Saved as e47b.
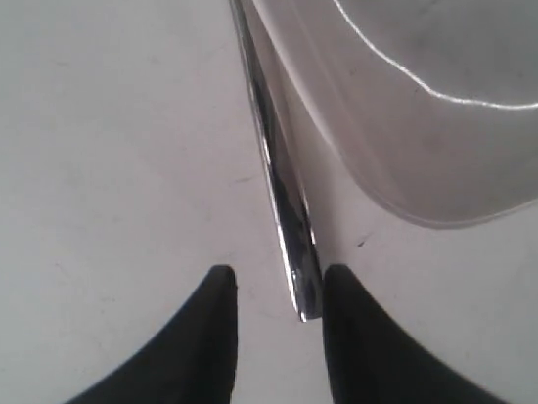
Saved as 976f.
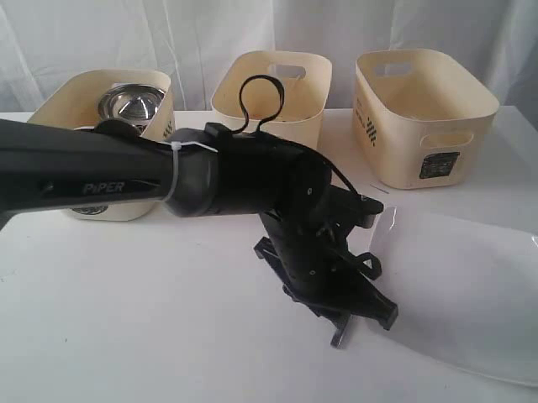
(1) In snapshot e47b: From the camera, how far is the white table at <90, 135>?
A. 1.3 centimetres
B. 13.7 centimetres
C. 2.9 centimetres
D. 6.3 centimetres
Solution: B
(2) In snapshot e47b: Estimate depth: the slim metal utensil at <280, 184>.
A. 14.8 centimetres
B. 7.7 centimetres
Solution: A
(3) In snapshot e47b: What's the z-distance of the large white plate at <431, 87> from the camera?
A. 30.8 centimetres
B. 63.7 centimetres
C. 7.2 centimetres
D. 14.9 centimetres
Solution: D
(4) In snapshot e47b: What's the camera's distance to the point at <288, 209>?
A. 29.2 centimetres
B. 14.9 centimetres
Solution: B
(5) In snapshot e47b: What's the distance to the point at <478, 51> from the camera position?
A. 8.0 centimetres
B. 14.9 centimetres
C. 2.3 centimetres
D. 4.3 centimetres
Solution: B
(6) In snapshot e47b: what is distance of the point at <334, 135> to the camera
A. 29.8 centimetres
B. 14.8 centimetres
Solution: B
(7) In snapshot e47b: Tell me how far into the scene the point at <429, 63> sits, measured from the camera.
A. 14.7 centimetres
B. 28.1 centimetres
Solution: A
